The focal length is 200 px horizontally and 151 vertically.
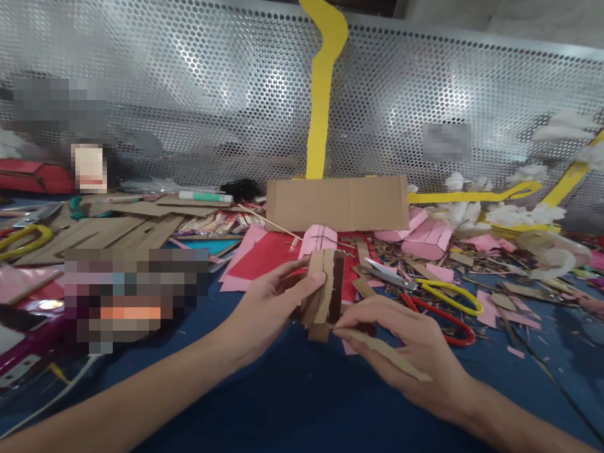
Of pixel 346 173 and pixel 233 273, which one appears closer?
pixel 233 273

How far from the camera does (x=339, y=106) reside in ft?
1.429

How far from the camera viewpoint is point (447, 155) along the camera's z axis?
0.447 m

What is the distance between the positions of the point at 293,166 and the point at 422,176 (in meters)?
0.340

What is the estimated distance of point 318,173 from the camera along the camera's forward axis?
0.470 meters

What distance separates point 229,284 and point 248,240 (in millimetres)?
127

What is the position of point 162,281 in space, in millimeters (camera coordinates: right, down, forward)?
(-197, 105, 321)

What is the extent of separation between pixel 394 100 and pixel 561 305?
2.000ft

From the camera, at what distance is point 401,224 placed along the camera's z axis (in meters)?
0.403

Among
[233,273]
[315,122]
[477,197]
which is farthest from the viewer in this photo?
[477,197]

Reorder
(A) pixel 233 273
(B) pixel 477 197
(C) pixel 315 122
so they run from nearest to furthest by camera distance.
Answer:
1. (A) pixel 233 273
2. (C) pixel 315 122
3. (B) pixel 477 197

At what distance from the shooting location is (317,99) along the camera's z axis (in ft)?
1.261

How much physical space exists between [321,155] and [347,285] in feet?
1.168

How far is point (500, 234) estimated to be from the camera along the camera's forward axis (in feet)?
1.506

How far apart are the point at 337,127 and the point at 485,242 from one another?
1.597 ft

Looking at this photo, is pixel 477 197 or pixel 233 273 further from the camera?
pixel 477 197

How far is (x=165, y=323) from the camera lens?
0.287 meters

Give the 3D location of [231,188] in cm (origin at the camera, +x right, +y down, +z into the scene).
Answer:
(-18.7, -13.9, 58.6)

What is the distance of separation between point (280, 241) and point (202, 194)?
0.876 ft

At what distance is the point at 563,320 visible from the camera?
0.279m

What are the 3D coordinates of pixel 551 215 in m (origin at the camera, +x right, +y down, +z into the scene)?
(0.620, -0.035, 0.423)

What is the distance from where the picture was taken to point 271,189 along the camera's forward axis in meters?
0.483
